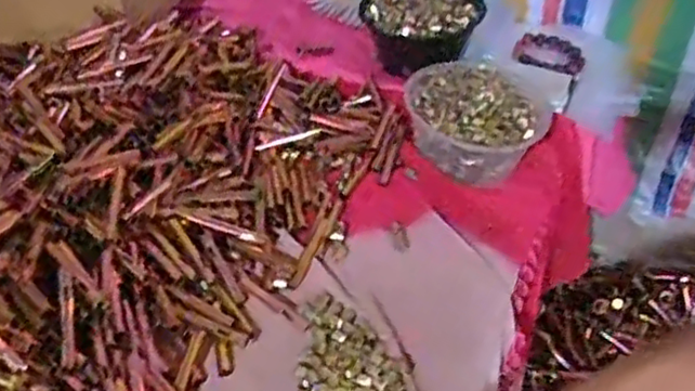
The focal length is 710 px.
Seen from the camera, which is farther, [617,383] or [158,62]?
[158,62]

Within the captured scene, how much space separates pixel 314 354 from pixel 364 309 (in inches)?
2.83

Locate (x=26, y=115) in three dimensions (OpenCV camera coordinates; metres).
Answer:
(-0.356, -0.089, 0.787)

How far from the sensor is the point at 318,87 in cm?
88.0

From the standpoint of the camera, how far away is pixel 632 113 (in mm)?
991

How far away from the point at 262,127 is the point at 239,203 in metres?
0.13

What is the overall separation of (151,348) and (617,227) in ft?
2.89

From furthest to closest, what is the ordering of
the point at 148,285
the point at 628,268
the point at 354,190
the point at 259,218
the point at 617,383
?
the point at 628,268
the point at 354,190
the point at 259,218
the point at 148,285
the point at 617,383

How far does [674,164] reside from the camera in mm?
1163

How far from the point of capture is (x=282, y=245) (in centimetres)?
74.3

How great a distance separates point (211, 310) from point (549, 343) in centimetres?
59.7

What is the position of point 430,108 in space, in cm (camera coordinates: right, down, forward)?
(9.1, -9.5, 79.8)

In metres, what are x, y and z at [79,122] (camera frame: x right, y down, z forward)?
(-0.297, -0.080, 0.789)

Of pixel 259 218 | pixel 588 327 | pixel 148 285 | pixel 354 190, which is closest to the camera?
pixel 148 285

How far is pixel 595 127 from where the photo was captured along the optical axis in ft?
3.24

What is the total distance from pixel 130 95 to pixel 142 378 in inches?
13.30

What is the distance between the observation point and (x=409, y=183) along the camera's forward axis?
851 mm

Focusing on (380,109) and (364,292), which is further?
(380,109)

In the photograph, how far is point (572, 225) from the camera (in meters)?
1.18

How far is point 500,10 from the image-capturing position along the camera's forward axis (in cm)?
113.2

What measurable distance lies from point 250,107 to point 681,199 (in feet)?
2.32

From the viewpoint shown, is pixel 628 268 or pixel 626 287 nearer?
pixel 626 287

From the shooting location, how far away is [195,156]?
0.74m
